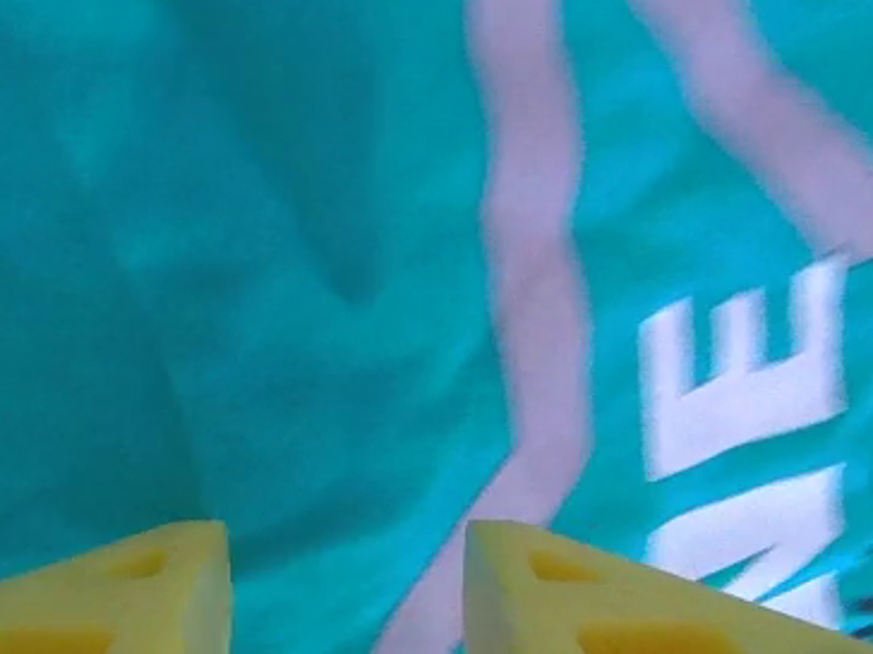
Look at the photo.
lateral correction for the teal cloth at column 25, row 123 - Left
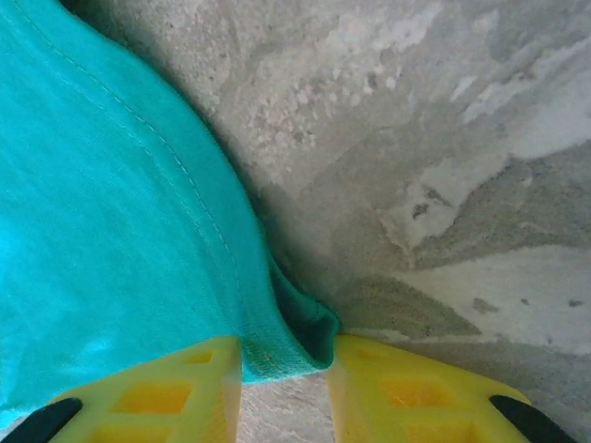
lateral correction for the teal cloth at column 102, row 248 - Left
